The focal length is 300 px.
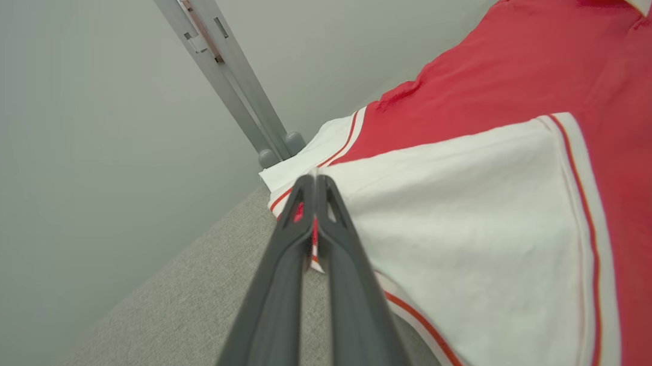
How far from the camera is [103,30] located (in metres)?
0.402

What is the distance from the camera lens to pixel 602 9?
295 mm

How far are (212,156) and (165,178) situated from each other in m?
0.096

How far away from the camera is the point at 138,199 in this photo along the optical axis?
518mm

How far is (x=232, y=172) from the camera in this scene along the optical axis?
0.616m

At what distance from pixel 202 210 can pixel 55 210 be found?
0.803 ft

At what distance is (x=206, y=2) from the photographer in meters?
0.464

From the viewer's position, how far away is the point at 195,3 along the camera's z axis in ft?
1.499

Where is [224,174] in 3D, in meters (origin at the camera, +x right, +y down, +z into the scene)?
(-0.213, -0.018, 0.605)

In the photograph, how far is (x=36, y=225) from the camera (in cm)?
43.5

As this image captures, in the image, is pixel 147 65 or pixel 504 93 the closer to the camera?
pixel 504 93

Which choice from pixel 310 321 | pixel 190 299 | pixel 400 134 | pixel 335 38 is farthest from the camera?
pixel 335 38

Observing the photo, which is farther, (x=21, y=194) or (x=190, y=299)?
(x=21, y=194)

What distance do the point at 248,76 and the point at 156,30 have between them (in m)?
0.171

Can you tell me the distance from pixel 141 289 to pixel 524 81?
408 millimetres

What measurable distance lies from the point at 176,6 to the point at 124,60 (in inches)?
4.83

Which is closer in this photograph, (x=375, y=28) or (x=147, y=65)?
(x=147, y=65)

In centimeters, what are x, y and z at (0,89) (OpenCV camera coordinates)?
(-45.2, -12.9, 35.3)

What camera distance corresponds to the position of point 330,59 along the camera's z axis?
65.1 centimetres

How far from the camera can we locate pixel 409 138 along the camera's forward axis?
0.881 ft

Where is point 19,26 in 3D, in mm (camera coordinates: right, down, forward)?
(-416, -213, 343)

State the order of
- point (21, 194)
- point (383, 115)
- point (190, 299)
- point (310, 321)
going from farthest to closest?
point (21, 194), point (383, 115), point (190, 299), point (310, 321)

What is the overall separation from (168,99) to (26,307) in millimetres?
442
